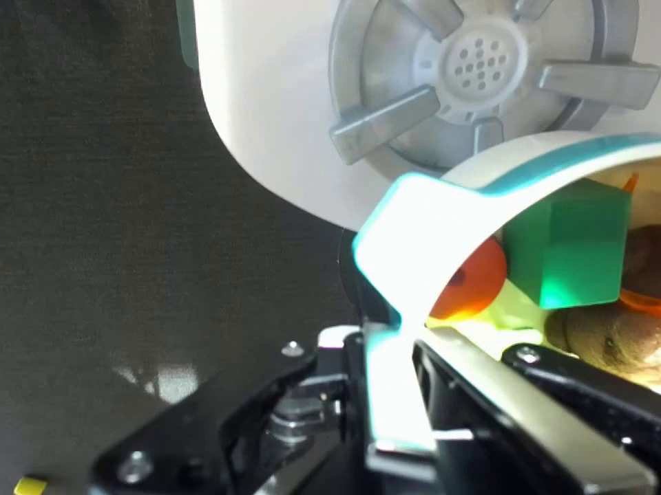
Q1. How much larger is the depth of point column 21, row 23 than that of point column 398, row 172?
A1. 66.0 cm

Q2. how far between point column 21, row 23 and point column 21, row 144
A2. 25.2 cm

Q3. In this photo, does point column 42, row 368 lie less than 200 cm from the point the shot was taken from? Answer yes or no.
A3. yes

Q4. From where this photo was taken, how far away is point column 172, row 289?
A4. 128.8 cm

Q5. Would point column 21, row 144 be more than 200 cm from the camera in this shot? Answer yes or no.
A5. no

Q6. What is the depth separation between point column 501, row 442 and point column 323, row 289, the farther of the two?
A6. 124.5 cm

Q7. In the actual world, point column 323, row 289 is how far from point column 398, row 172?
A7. 110.5 cm

